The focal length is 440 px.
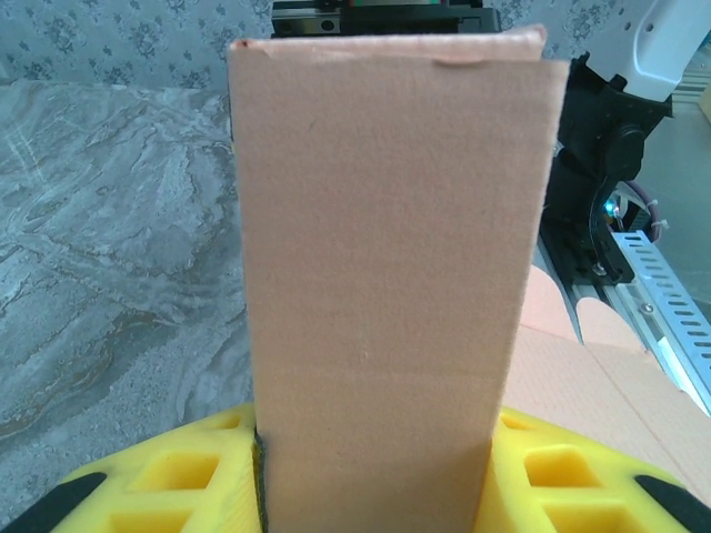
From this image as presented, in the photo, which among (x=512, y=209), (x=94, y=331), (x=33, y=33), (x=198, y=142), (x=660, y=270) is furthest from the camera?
(x=33, y=33)

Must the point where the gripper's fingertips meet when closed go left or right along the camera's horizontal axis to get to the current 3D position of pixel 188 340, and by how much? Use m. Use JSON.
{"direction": "left", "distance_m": 0.132}

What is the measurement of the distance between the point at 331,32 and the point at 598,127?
26.2cm

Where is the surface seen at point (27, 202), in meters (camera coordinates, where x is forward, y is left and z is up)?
(0.419, 0.325, 0.063)

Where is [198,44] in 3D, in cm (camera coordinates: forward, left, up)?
(61.8, 23.3, 31.8)

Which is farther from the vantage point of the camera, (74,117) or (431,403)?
(74,117)

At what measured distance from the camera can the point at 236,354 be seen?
324 millimetres

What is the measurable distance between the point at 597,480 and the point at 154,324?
33.7cm

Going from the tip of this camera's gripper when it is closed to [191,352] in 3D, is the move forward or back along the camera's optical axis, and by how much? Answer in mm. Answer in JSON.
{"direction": "forward", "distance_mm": 230}

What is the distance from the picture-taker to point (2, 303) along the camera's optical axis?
1.110 ft

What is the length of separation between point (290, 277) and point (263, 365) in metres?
0.015

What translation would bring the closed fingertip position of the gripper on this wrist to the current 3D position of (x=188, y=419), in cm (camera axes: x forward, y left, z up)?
(19.6, 11.6, -6.6)

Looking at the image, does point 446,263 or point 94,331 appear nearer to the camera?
point 446,263

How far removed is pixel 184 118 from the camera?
0.547m

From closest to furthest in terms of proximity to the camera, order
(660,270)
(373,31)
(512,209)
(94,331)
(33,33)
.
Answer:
(512,209), (373,31), (94,331), (660,270), (33,33)

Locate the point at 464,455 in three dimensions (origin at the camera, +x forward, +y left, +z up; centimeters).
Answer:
(6.9, -1.7, -3.0)

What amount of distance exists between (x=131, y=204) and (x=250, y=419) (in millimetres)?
417

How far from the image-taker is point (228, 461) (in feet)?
0.216

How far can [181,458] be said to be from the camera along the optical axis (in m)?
0.068

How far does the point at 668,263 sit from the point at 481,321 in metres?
0.467

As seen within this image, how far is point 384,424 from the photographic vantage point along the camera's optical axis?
6.9 centimetres

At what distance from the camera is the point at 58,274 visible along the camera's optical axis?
0.363m

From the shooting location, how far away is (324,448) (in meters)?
0.071

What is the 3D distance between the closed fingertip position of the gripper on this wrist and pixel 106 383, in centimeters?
27.8

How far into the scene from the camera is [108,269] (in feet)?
1.216

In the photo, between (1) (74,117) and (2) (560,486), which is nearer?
(2) (560,486)

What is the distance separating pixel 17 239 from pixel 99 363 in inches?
6.68
